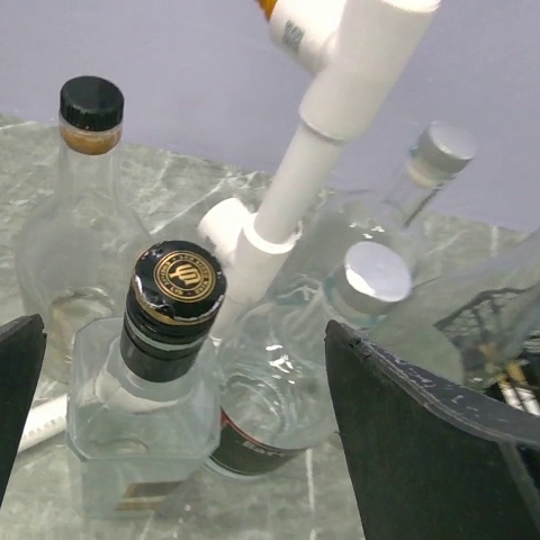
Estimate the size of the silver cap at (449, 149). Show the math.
True span ≈ 3.2 cm
Edge pixels: (421, 136), (470, 160)
Span in pixels = √((470 - 421)² + (160 - 136)²) = 55 px
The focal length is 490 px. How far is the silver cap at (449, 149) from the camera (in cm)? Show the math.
Depth = focal length × true span / span in pixels = 490 × 3.2 / 55 = 28.5 cm
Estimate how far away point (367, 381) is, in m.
0.112
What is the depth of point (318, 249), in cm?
38.1
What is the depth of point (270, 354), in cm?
28.0
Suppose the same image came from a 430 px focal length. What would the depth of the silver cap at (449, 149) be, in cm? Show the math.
Depth = focal length × true span / span in pixels = 430 × 3.2 / 55 = 25.0 cm
